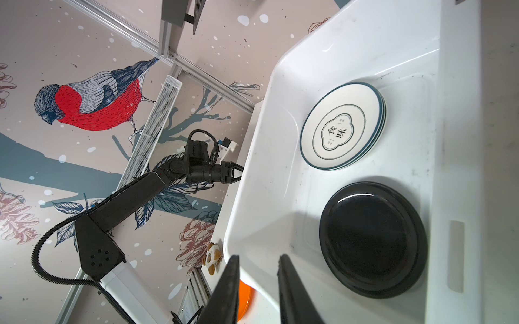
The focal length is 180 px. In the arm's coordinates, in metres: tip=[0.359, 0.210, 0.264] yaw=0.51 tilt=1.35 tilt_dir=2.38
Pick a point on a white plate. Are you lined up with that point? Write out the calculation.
White plate: at (343, 125)
Spot straight below the gripper: (363, 285)
Error right in the image ≈ 0.005 m, after correcting for the viewing angle (in raw pixels, the point is left of the landing spot)
Error up in the image ≈ 0.267 m
Image right, in the arm's axes = (cos(yaw), sin(yaw)) = (cos(0.51), sin(0.51)) = (0.873, 0.488)
Image up, in the arm's axes = (-sin(yaw), cos(yaw)) = (-0.488, 0.873)
Move = error right × image right + error up × image up = 0.005 × (0.873, 0.488) + 0.267 × (-0.488, 0.873) = (-0.126, 0.236) m
New position = tip + move = (0.359, 0.210) + (-0.126, 0.236) = (0.233, 0.446) m
Distance to move = √((-0.126)² + 0.236²) = 0.268 m
Lined up (within 0.02 m)? 0.268 ≥ 0.02, so no
